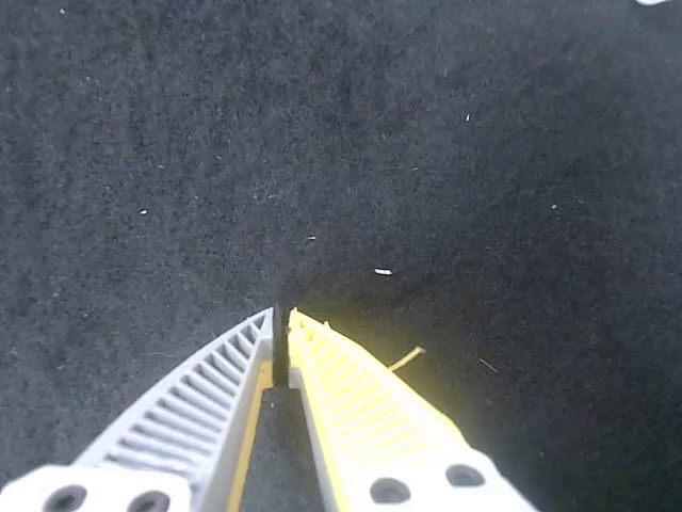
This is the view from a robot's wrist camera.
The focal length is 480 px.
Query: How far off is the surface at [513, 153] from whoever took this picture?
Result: 12.6 centimeters
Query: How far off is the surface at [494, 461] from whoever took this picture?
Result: 12.3 centimeters
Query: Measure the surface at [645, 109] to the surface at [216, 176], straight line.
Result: 11.2 centimeters
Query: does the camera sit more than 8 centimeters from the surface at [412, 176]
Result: Yes
